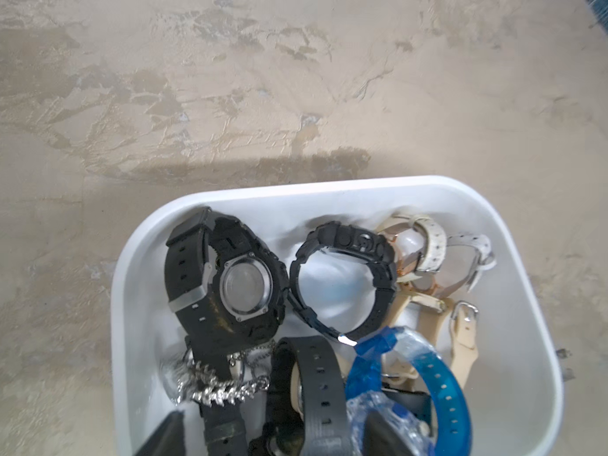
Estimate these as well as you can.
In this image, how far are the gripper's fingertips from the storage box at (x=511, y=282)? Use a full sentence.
Measured at the fingertips, my distance to the storage box at (x=511, y=282) is 19.3 centimeters.
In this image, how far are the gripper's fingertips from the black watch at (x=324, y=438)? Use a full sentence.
Measured at the fingertips, my distance to the black watch at (x=324, y=438) is 4.9 centimeters.
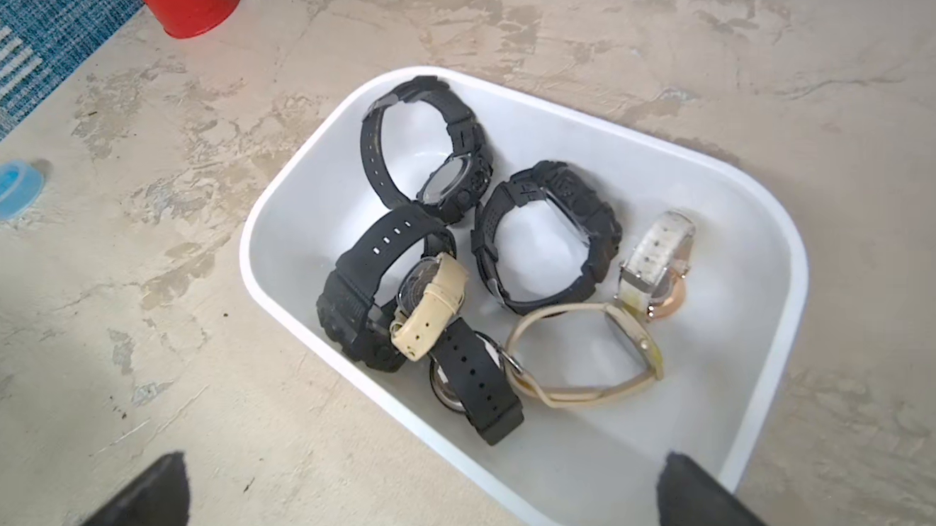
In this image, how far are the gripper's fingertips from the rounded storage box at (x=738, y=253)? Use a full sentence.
Measured at the fingertips, my distance to the rounded storage box at (x=738, y=253) is 20.0 centimeters.
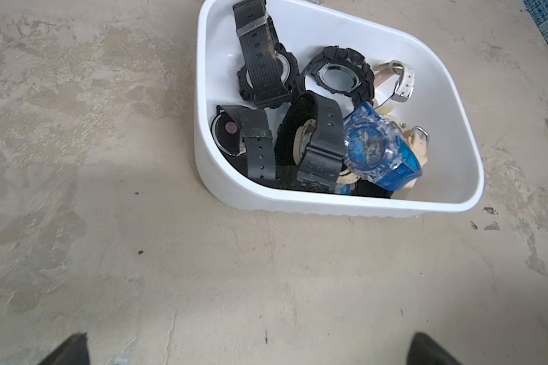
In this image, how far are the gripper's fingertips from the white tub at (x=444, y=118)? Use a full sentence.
Measured at the fingertips, my distance to the white tub at (x=444, y=118) is 30.1 centimeters.
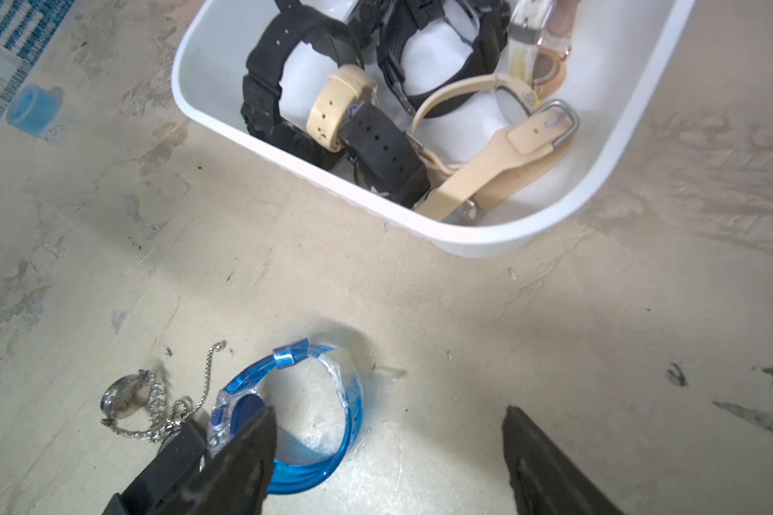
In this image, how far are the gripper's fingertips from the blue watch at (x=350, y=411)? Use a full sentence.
Measured at the fingertips, my distance to the blue watch at (x=350, y=411) is 6.0 centimeters.
